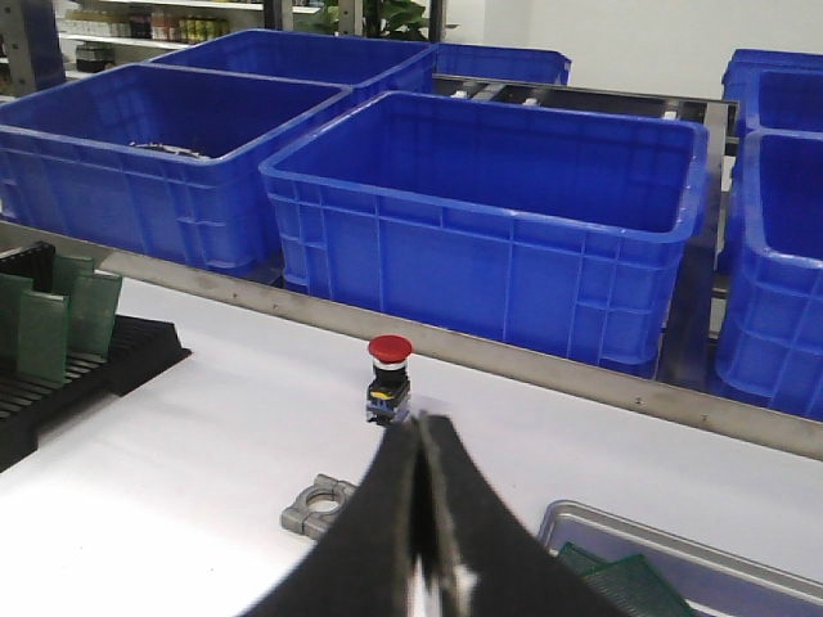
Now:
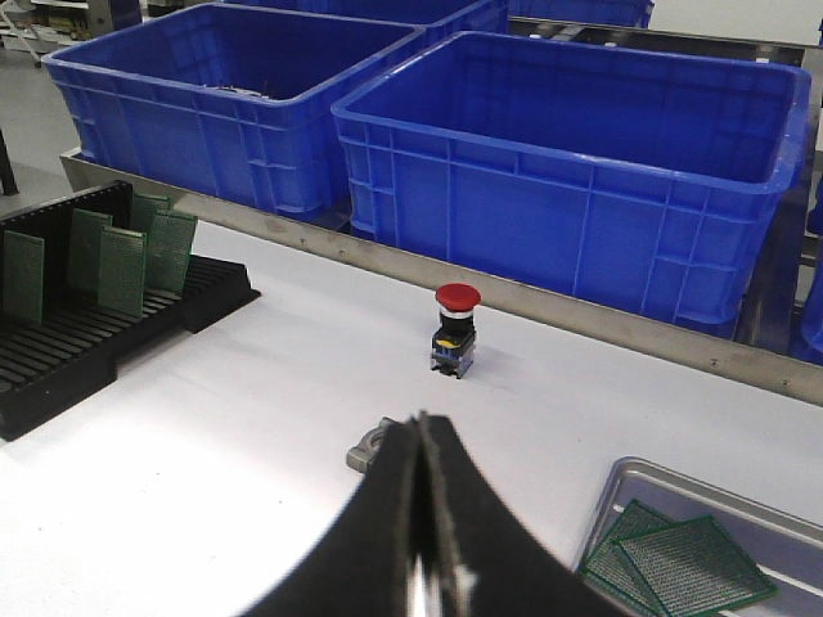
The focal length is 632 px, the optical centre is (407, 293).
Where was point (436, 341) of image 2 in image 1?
[371, 393]
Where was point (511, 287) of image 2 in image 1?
[444, 335]
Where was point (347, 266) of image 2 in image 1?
[281, 320]
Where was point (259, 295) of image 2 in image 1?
[189, 353]
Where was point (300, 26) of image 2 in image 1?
[229, 85]
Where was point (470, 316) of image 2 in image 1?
[402, 367]
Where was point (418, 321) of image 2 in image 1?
[353, 373]
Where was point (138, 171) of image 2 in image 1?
[62, 231]
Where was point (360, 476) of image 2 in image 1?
[296, 537]
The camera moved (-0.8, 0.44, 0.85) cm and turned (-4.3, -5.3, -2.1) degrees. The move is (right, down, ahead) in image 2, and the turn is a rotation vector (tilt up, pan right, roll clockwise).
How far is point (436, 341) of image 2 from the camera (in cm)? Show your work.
In image 1: (371, 393)
Lens distortion: small
Corrected for the turn = (371, 393) rotated by (4.3, 5.3, 2.1) degrees = (427, 344)
Disparity in x = 427 - 436 = -9 px, too small to triangulate
Depth by eye ≈ 54.5 cm
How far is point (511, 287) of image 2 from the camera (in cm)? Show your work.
In image 1: (444, 335)
Lens distortion: small
Corrected for the turn = (444, 335) rotated by (4.3, 5.3, 2.1) degrees = (502, 290)
Disparity in x = 502 - 511 = -9 px, too small to triangulate
Depth by eye ≈ 64.5 cm
